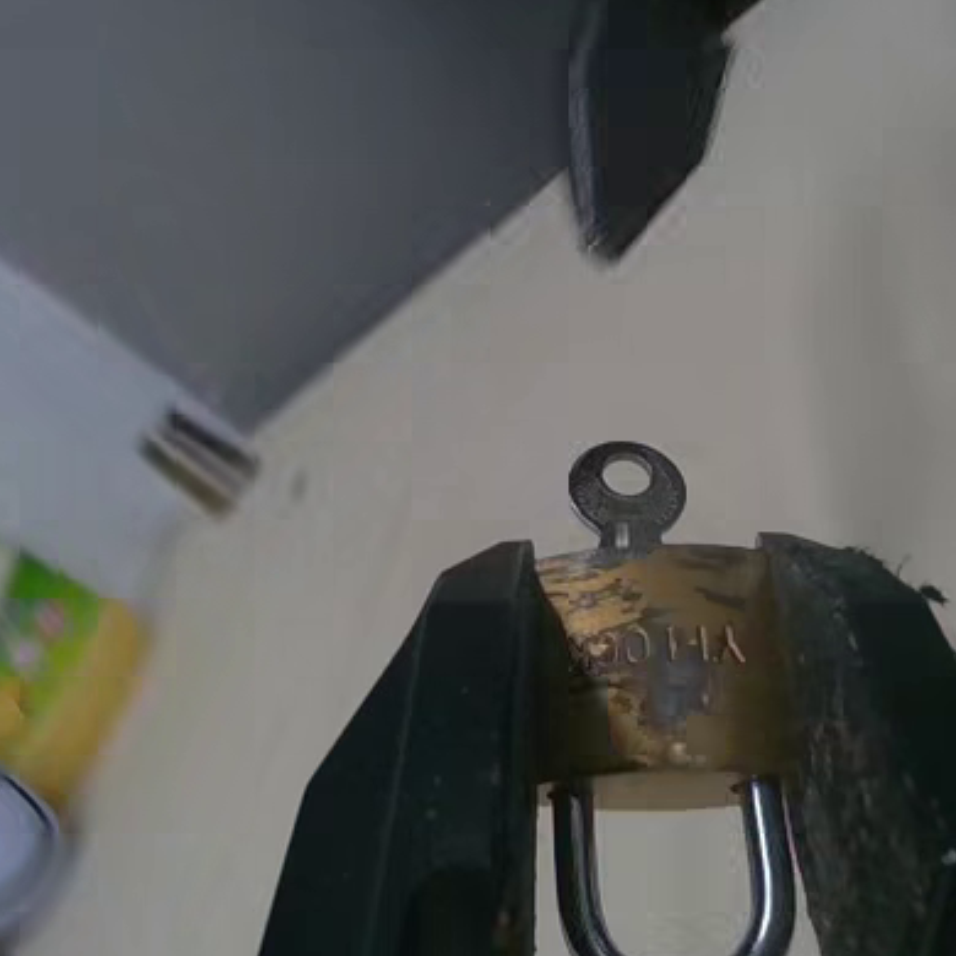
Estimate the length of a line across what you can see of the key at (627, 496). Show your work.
Actual size ≈ 1.4 cm
Opposite edges: (569, 496), (685, 496)
Size in the image = 685 - 569 = 116 px
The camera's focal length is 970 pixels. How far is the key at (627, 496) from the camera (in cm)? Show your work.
Depth = focal length × actual size / size in the image = 970 × 1.4 / 116 = 11.7 cm
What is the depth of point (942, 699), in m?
0.067
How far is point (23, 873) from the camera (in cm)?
48.9
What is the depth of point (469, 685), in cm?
7.1
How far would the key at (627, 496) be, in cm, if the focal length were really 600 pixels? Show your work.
Depth = focal length × actual size / size in the image = 600 × 1.4 / 116 = 7.2 cm
